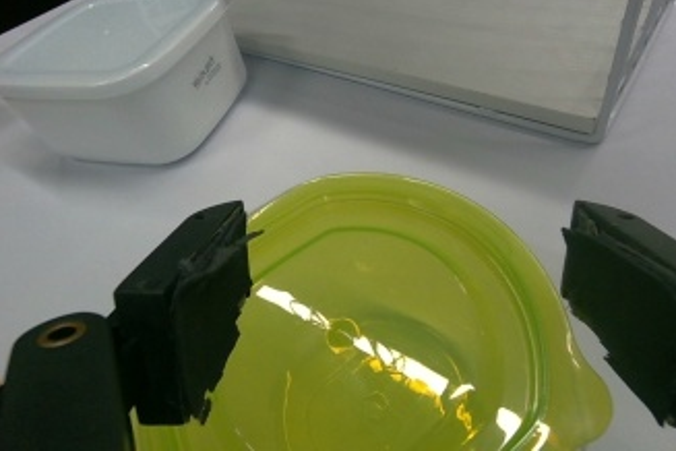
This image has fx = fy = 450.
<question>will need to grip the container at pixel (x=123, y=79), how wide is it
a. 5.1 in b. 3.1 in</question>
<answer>a.</answer>
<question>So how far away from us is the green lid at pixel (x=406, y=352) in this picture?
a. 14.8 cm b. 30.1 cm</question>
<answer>a.</answer>
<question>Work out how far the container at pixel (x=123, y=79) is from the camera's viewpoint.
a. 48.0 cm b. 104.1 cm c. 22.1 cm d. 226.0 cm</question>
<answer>c.</answer>
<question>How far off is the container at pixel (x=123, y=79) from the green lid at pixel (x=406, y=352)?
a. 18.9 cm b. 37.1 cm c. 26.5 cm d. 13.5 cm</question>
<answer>a.</answer>
